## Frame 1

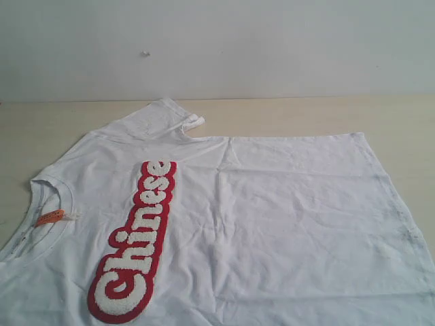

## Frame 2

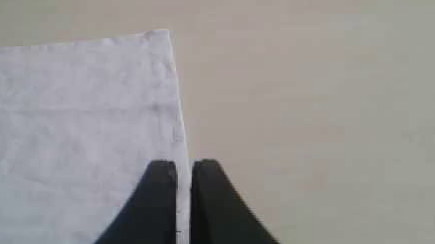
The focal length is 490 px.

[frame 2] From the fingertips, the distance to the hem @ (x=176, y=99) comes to 32.3 centimeters.
